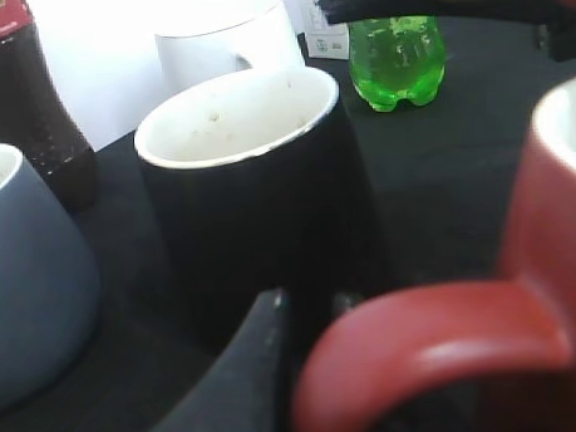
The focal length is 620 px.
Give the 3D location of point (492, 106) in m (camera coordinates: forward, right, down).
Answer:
(0.352, 0.118, -0.063)

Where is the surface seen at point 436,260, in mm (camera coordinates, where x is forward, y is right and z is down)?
(256, 61, 18)

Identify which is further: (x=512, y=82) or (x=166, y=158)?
(x=512, y=82)

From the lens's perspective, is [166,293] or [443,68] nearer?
[166,293]

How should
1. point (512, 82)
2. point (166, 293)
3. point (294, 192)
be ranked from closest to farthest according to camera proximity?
point (294, 192), point (166, 293), point (512, 82)

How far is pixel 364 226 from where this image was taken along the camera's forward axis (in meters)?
0.230

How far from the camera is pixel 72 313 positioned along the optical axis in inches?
9.84

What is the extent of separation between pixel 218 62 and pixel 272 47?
0.032 meters

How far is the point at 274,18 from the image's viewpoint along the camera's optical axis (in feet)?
1.117

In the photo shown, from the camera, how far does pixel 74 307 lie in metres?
0.251

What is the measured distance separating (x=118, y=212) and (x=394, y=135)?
164mm

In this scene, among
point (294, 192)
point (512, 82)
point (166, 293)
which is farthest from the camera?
point (512, 82)

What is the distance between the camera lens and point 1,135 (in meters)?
0.336

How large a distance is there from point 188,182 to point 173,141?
0.163 ft

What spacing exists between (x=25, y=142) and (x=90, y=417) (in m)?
0.172

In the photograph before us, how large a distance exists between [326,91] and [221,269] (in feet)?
0.248

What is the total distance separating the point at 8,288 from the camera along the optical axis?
8.95 inches

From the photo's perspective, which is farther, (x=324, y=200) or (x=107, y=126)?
(x=107, y=126)

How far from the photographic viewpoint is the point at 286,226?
206 mm

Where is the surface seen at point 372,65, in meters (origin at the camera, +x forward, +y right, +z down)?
(0.371, 0.051, -0.091)

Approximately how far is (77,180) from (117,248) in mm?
61

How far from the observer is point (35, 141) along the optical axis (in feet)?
1.119

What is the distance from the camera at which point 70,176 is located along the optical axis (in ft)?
1.159
